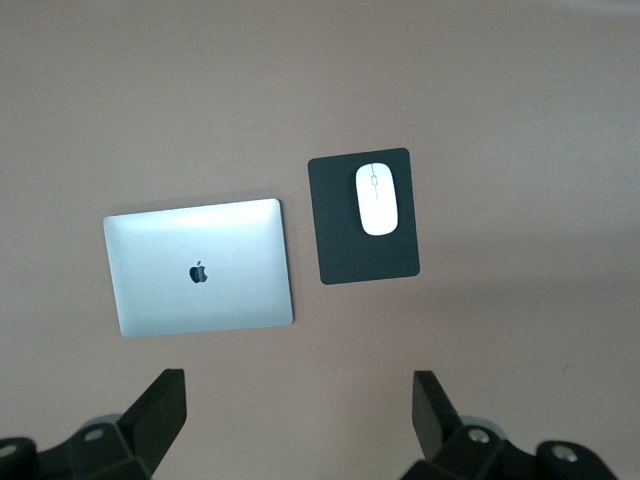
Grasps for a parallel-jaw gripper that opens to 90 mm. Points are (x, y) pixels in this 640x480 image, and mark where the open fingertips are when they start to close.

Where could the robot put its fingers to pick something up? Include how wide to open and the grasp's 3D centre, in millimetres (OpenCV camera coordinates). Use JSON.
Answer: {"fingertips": [[352, 202], [400, 195]], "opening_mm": 78, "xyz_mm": [85, -72, 625]}

